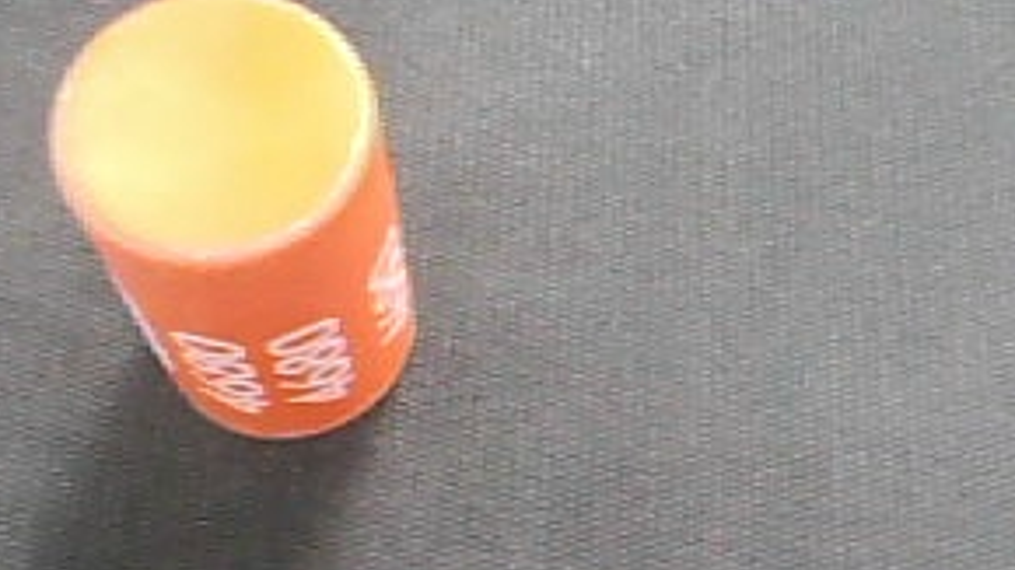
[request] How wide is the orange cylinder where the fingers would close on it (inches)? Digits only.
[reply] 1.7
